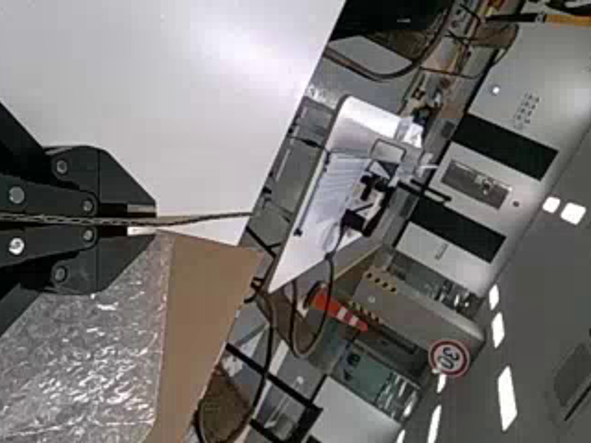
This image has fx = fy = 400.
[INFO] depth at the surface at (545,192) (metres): 8.29
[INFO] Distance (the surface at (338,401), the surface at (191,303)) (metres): 8.24
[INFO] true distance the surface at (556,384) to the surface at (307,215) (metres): 4.00
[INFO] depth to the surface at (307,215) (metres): 1.11
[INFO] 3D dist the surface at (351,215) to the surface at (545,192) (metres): 8.64
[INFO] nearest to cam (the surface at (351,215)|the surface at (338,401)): surface at (351,215)
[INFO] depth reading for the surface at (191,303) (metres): 0.27
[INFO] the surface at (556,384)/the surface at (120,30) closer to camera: surface at (120,30)
